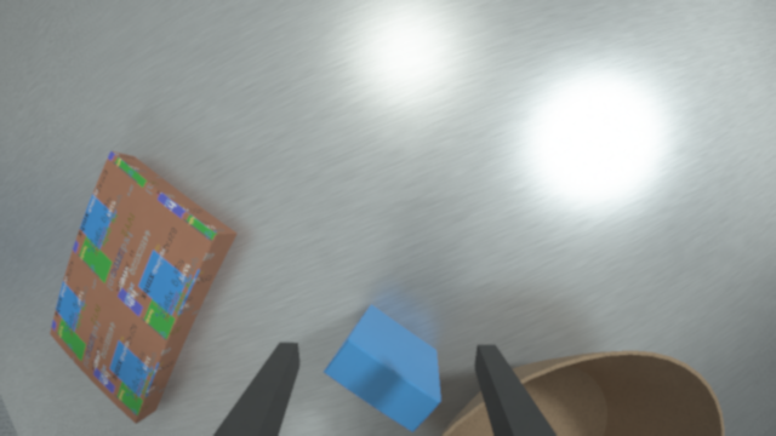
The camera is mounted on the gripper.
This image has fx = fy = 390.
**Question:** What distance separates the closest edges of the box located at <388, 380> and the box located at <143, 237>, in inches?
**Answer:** 4

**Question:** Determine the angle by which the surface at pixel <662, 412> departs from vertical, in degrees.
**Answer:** 22

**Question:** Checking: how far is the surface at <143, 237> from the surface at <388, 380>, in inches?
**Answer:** 7

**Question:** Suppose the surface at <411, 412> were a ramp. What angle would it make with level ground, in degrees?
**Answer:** 0

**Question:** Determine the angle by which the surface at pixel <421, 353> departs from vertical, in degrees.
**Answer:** 0

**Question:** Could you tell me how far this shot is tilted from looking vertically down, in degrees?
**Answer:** 5

